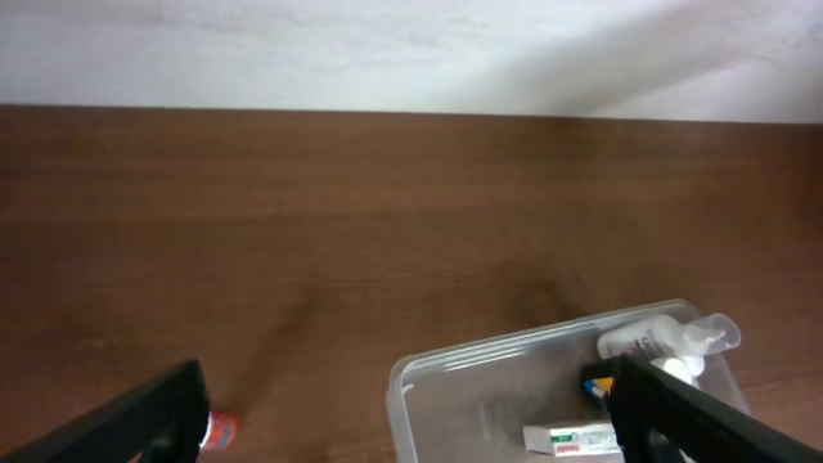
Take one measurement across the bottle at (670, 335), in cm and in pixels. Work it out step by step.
True size ≈ 13.4 cm
Opposite edges: (599, 341), (738, 331)
Size in pixels = √((738 − 599)² + (341 − 331)²) = 139 px
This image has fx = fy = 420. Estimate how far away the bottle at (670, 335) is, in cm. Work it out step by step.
Depth = focal length × true size / size in pixels = 420 × 13.4 / 139 = 40.5 cm
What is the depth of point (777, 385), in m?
0.51
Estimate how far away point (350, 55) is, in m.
0.48
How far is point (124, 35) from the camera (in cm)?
40.8
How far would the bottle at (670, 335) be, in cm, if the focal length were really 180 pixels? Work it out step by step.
Depth = focal length × true size / size in pixels = 180 × 13.4 / 139 = 17.4 cm
